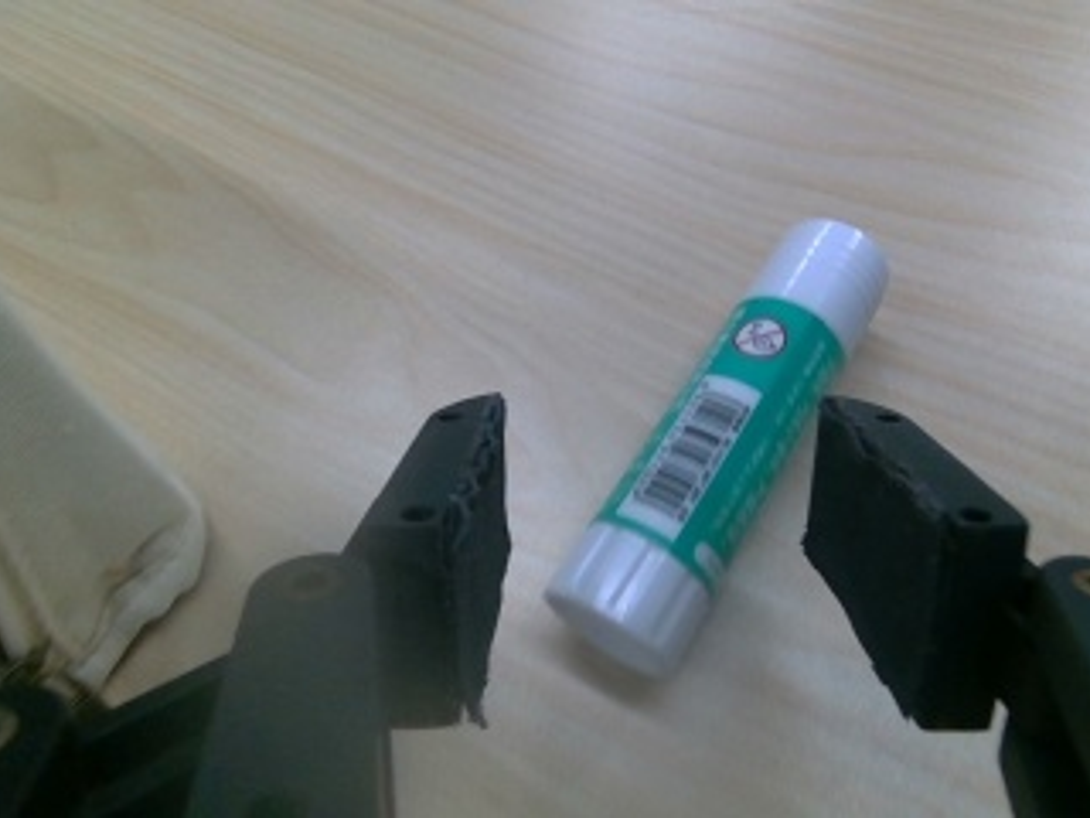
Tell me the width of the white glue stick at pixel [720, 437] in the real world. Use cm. 2.3 centimetres.
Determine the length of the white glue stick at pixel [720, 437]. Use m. 0.099 metres.
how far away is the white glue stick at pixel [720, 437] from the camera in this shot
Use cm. 13.2 centimetres.
